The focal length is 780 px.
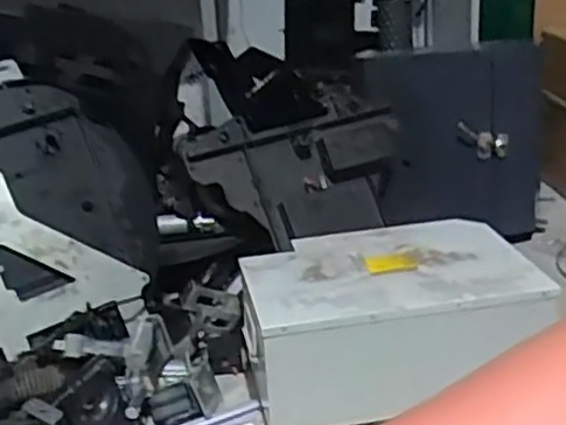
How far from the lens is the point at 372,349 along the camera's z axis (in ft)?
3.637

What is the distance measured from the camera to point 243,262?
1239 mm

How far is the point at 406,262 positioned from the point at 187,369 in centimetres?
41.8

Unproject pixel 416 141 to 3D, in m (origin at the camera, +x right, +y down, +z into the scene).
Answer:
(0.275, -0.145, 1.642)

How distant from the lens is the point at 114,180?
1.386 m

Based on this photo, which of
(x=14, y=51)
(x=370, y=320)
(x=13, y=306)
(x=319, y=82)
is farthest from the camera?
(x=319, y=82)

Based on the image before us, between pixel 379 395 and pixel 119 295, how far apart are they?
46.8cm

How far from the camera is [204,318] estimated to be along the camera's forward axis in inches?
54.34

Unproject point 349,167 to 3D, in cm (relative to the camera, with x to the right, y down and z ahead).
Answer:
(13.0, -8.7, 154.5)

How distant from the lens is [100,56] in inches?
59.04

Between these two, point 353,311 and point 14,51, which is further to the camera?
point 14,51

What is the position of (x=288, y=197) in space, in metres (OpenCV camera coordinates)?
(0.011, -0.027, 1.476)

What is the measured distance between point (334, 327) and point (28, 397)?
482 millimetres

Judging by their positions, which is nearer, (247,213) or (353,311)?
(353,311)

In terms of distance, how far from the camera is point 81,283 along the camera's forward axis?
1.279 metres

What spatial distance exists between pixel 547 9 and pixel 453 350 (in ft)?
4.315

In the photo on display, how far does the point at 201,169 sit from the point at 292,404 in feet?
1.667

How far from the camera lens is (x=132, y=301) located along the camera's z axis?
130.0 cm

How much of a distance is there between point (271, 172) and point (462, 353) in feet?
1.694

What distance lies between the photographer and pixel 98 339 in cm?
125.5

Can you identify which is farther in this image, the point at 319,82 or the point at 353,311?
the point at 319,82

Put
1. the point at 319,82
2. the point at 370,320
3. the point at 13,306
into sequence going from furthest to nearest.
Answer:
the point at 319,82, the point at 13,306, the point at 370,320

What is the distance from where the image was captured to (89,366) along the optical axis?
1198mm
